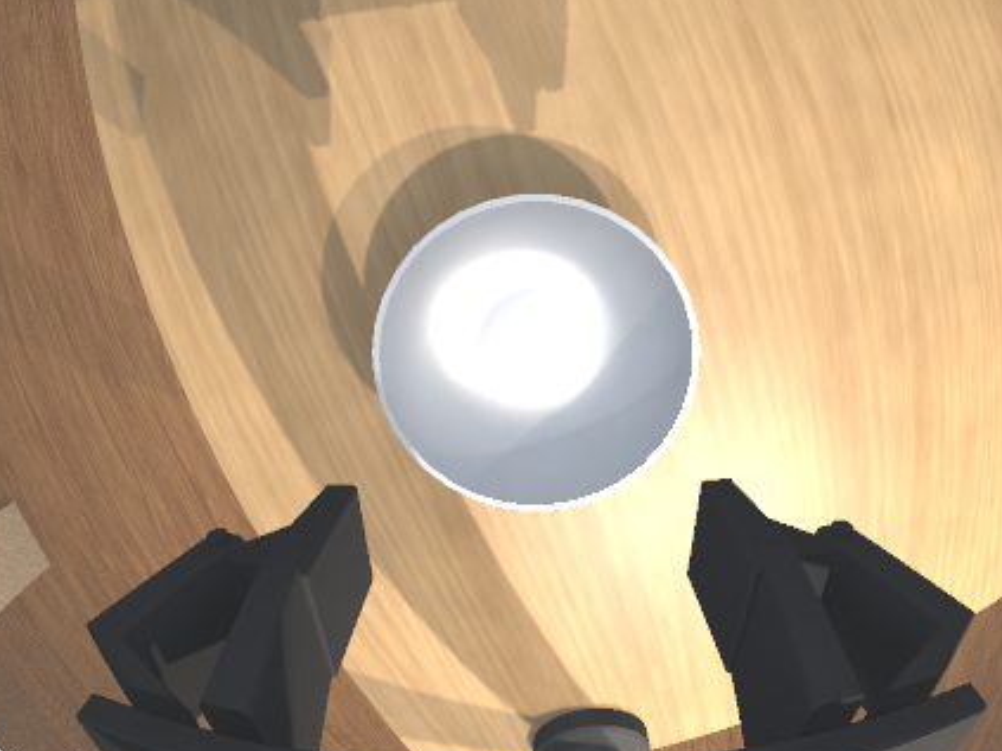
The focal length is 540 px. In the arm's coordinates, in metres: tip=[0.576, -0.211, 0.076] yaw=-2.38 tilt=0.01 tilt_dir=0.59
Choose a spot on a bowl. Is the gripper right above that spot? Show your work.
Bowl: pixel (536, 351)
Where the gripper would land: (530, 358)
Offset right in the image ≈ 0.003 m
Offset up in the image ≈ 0.004 m
Image right, in the arm's axes = (cos(yaw), sin(yaw)) = (cos(-2.38), sin(-2.38)) = (-0.724, -0.690)
Image up, in the arm's axes = (-sin(yaw), cos(yaw)) = (0.690, -0.724)
Move = offset right · image right + offset up · image up = 0.003 · (-0.724, -0.690) + 0.004 · (0.690, -0.724) = (0.001, -0.005) m
New position = tip + move = (0.576, -0.211) + (0.001, -0.005) = (0.577, -0.216) m
Distance to move = √(0.001² + (-0.005)²) = 0.005 m
Lined up (within 0.02 m)? 0.005 < 0.02, so yes
